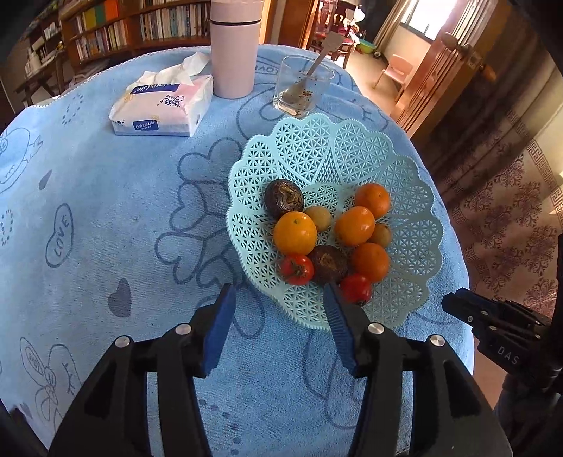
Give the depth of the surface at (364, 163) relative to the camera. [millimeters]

Around 232 mm.

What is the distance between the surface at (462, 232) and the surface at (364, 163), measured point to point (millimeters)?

Looks like 658 mm.

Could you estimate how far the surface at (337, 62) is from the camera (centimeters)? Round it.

Somewhere near 203 cm.

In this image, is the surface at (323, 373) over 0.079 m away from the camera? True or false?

True

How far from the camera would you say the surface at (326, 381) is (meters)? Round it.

Around 0.17 m.

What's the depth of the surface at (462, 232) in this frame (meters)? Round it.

Depth: 0.57 m.

